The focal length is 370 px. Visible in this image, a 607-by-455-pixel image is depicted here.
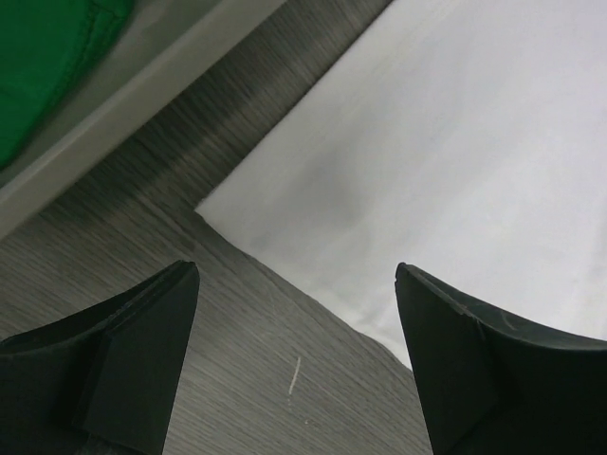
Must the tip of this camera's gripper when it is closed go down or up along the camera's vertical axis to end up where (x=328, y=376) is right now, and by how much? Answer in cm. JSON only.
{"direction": "down", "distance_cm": 6.3}

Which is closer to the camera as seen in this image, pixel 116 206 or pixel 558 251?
pixel 116 206

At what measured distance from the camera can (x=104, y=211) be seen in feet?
0.496

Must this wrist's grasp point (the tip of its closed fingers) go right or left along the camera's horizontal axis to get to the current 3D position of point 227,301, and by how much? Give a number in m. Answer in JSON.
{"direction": "left", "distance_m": 0.033}

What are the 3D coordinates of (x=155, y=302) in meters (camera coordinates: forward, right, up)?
(0.107, -0.043, -0.021)

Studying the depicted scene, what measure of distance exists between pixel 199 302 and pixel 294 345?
0.055 meters

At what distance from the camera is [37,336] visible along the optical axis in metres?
0.078

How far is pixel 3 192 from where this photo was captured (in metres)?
0.088

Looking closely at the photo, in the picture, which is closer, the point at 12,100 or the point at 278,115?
the point at 12,100

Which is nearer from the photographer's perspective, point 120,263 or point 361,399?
point 120,263

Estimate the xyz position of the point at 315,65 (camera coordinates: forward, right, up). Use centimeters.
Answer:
(15.4, 0.5, 6.8)

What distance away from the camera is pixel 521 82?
0.178 metres

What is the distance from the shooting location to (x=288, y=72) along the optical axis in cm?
15.2

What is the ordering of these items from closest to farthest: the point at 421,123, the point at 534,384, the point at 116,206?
the point at 534,384 < the point at 116,206 < the point at 421,123

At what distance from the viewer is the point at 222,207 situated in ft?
0.533

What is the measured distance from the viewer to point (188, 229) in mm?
162

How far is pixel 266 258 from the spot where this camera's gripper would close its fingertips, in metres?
0.030

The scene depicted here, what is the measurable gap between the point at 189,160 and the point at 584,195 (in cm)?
21.4

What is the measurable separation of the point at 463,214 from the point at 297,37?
118 millimetres

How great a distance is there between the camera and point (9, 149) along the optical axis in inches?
5.06

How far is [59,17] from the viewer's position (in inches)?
4.64

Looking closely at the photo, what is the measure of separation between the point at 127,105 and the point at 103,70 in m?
0.062

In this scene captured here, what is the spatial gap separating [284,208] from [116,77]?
8.3cm

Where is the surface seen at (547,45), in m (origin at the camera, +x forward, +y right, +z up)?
(0.176, 0.116, 0.088)

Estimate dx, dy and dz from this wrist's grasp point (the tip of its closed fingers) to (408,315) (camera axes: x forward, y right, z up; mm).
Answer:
(-14, 41, -13)

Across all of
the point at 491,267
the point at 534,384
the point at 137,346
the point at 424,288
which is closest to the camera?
the point at 534,384

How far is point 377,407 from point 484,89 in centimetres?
18.3
